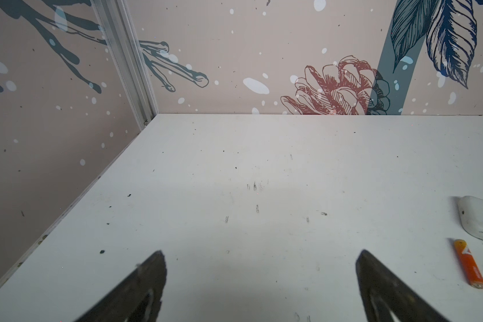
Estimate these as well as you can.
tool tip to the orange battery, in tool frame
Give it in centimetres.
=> right: 20.5 centimeters, down: 9.5 centimeters and forward: 5.2 centimeters
